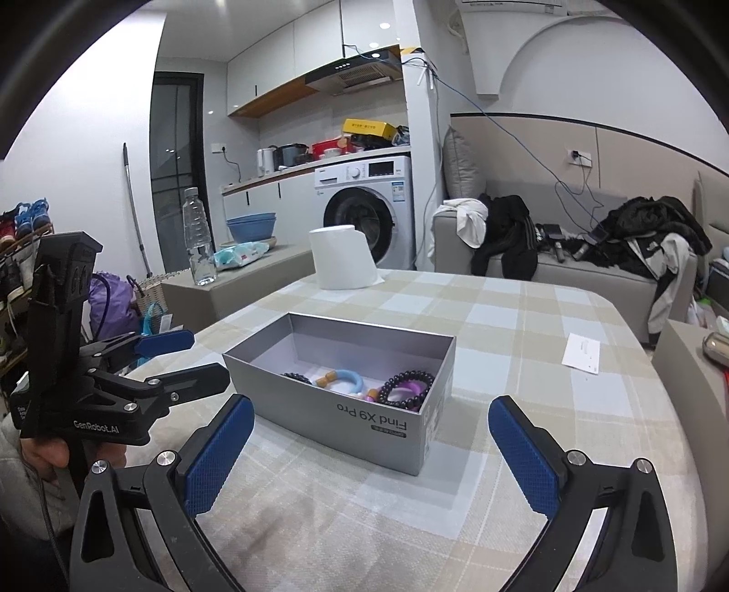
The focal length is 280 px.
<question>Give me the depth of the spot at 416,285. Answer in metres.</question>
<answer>0.539 metres</answer>
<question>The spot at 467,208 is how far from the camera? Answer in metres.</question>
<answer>1.099 metres</answer>
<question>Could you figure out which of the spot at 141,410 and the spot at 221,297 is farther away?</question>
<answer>The spot at 221,297</answer>
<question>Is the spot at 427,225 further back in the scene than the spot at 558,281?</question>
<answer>Yes</answer>
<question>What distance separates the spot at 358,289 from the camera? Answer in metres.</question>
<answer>0.540 metres</answer>
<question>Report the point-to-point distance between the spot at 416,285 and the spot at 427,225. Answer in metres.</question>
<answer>0.971 metres</answer>
